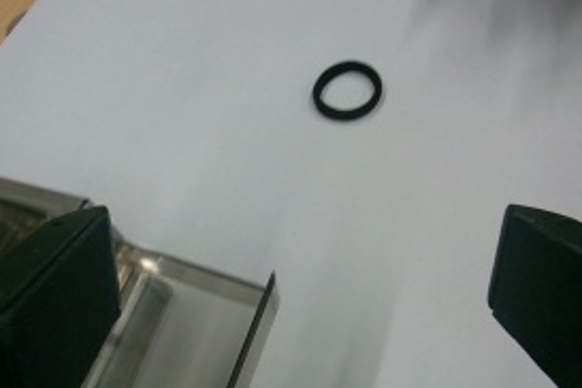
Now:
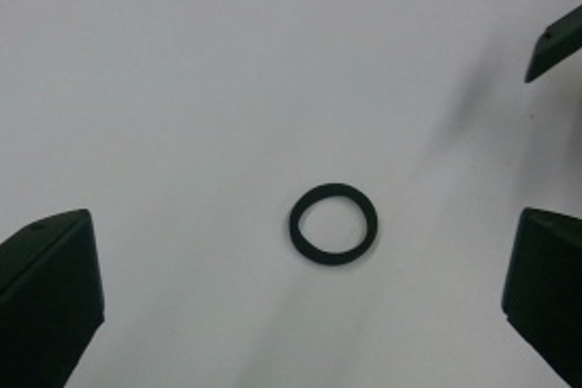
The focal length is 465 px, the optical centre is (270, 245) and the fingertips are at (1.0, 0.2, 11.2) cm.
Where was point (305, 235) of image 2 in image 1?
[327, 102]
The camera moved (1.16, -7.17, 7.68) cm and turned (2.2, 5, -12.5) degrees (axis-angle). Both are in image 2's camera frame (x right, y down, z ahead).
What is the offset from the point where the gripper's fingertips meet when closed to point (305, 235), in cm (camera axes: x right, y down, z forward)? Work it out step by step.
Match in image 1: (327, 102)
Lens distortion: small
With the camera's turn undone = (327, 102) rotated by (-2.2, -5, 12.5) degrees = (313, 133)
Disparity in y = 133 − 235 = -102 px
Pixels from centre = 133 − 245 = -112 px
Depth = (focal length × move down − pixels from centre × move ahead) / disparity = (465 × (-7.17) − (-112) × 7.68) / (-102) = (-3334.05 − (-860.16)) / (-102) = -2473.89 / (-102) = 24.3 cm
Right of the camera = (x − centre x) × depth / focal length = (305 − 270) × 24.3 / 465 = 1.8 cm
Down from the camera = (y − centre y) × depth / focal length = (235 − 245) × 24.3 / 465 = -0.5 cm
From the fingertips = (right, down, depth) − fingertips = (1.8, -0.5, 24.3) − (1.0, 0.2, 11.2) = (0.8, -0.7, 13.1) cm
Would closing now pinch that exact spot? no
